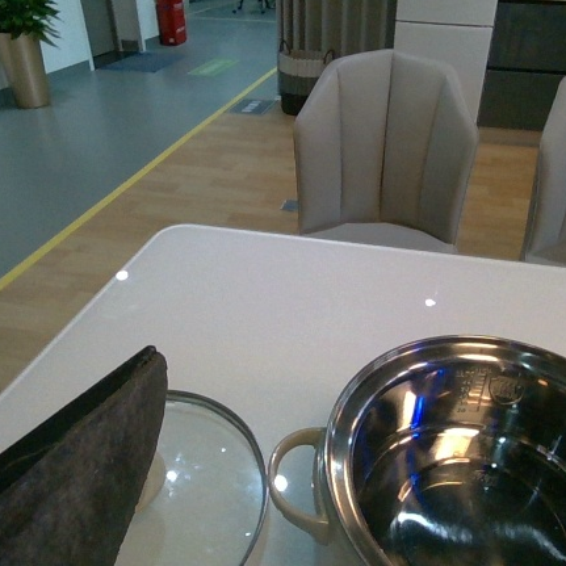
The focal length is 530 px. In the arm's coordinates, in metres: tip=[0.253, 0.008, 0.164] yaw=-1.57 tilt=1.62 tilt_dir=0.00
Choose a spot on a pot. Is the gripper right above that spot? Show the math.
Pot: at (477, 462)
Going straight down, the gripper lands: below the image
Offset right in the image ≈ 0.121 m
Offset up in the image ≈ 0.225 m
Image right, in the arm's axes = (cos(yaw), sin(yaw)) = (cos(-1.57), sin(-1.57)) = (0.001, -1.000)
Image up, in the arm's axes = (-sin(yaw), cos(yaw)) = (1.000, 0.001)
Move = offset right × image right + offset up × image up = 0.121 × (0.001, -1.000) + 0.225 × (1.000, 0.001) = (0.225, -0.121) m
New position = tip + move = (0.253, 0.008) + (0.225, -0.121) = (0.478, -0.113) m
Length of the move = √(0.225² + (-0.121)²) = 0.255 m
Lined up (within 0.02 m)? 0.255 ≥ 0.02, so no
